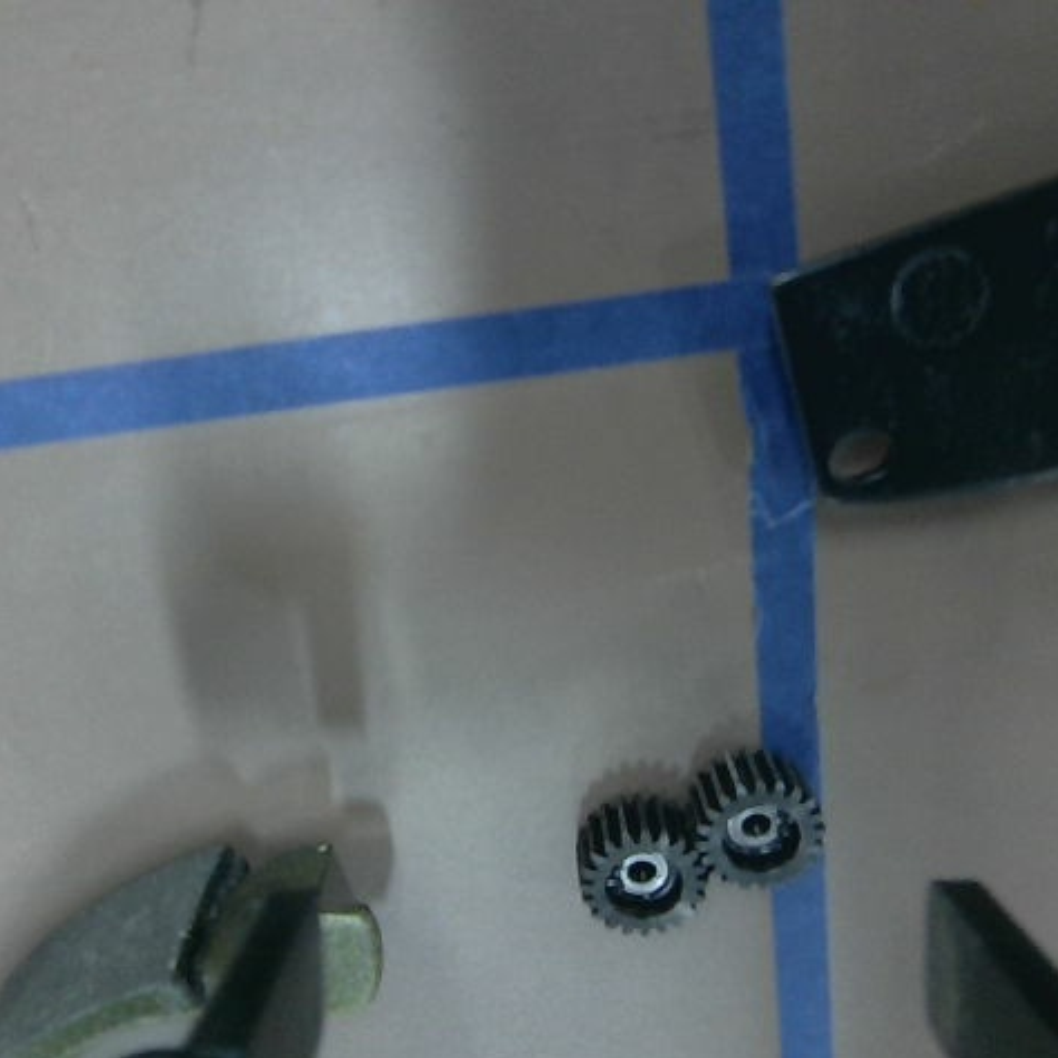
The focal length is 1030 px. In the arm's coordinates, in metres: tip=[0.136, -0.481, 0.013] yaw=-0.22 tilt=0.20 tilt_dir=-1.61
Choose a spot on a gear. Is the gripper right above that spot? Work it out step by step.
Gear: pixel (751, 804)
Going straight down, the gripper lands at: (609, 860)
Error right in the picture ≈ 0.023 m
Error up in the picture ≈ 0.010 m
Picture right, in the arm's axes = (cos(yaw), sin(yaw)) = (cos(-0.22), sin(-0.22)) = (0.976, -0.218)
Picture up, in the arm's axes = (-sin(yaw), cos(yaw)) = (0.218, 0.976)
Move = error right * picture right + error up * picture up = 0.023 * (0.976, -0.218) + 0.010 * (0.218, 0.976) = (0.025, 0.005) m
New position = tip + move = (0.136, -0.481) + (0.025, 0.005) = (0.161, -0.476) m
Length of the move = sqrt(0.025^2 + 0.005^2) = 0.025 m
Lined up (within 0.02 m)? 0.025 >= 0.02, so no
